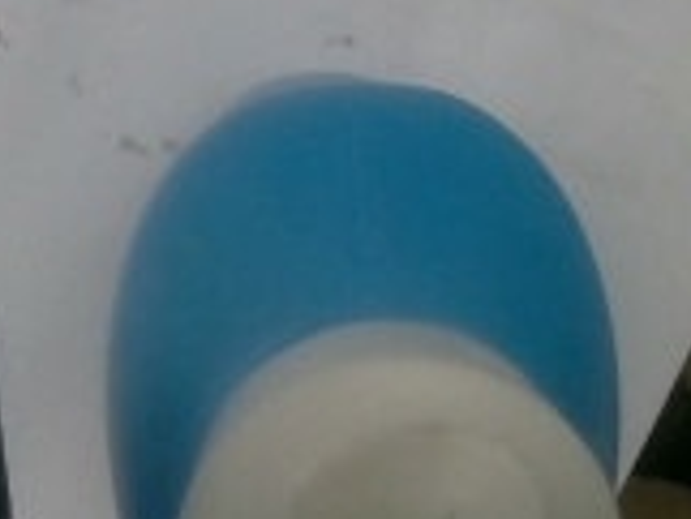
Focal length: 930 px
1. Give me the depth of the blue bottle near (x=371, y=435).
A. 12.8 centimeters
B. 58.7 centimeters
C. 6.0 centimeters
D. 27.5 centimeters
C
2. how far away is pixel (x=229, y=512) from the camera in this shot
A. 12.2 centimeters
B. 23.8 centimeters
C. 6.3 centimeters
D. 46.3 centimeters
C
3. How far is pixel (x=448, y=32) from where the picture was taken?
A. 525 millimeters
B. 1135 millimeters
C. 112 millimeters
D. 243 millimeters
D
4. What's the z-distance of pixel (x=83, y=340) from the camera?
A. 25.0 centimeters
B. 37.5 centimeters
A
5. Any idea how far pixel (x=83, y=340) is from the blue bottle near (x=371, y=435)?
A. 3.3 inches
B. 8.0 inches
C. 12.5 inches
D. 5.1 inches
B
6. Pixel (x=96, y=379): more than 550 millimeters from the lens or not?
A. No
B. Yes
A
